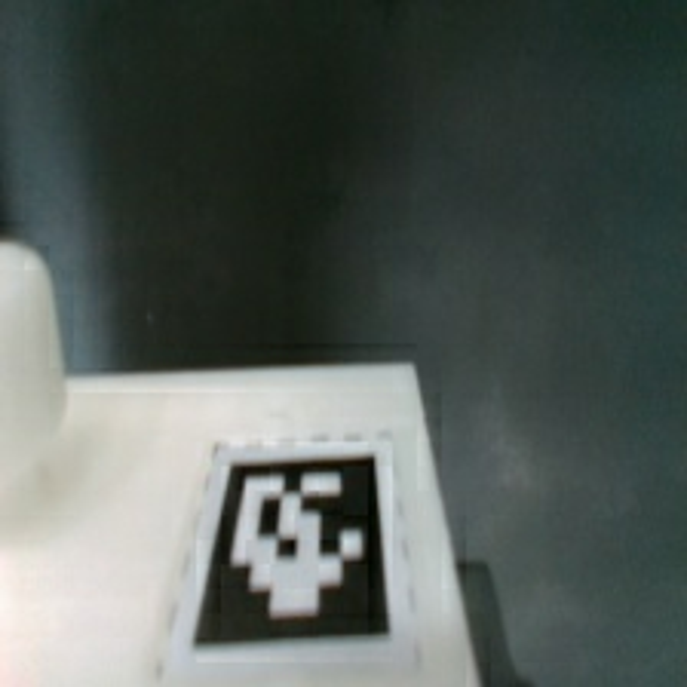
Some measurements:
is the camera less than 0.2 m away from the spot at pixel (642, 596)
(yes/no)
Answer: yes
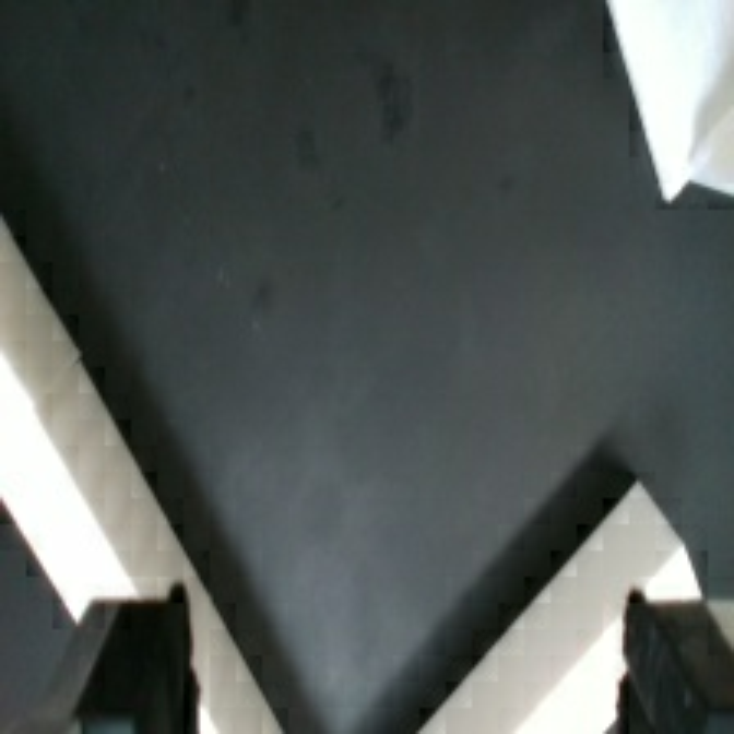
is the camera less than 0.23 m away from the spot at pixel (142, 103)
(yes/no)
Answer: yes
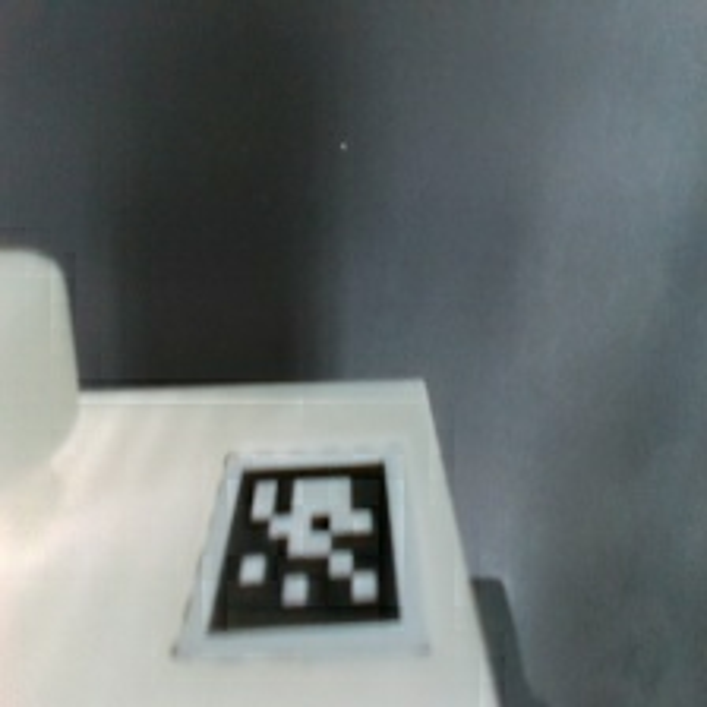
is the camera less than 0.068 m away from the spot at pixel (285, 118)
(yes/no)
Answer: no
